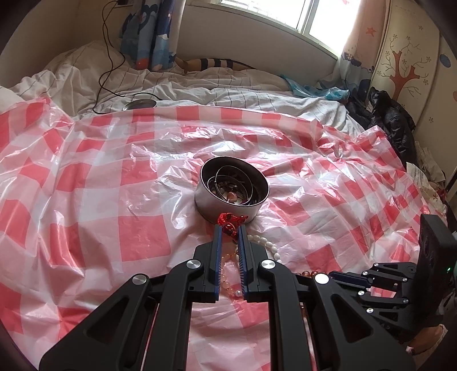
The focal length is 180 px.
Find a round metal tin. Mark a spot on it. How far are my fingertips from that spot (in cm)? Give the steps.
Where the fingertips would meet: pixel (226, 232), depth ≈ 13.1 cm
Round metal tin: pixel (228, 205), depth ≈ 20.9 cm
Forward = object depth - fingertip depth = 20.9 - 13.1 = 7.8 cm
Right of the fingertips ≈ 0.2 cm
Down from the fingertips ≈ -1.2 cm
Straight-line distance = sqrt(forward^2 + right^2 + down^2) = sqrt(7.8^2 + 0.2^2 + (-1.2)^2) = 7.9 cm
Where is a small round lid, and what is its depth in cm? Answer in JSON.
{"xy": [140, 104], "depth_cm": 42.1}
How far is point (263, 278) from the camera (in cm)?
7.2
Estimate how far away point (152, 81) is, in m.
0.548
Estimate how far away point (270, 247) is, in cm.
22.0
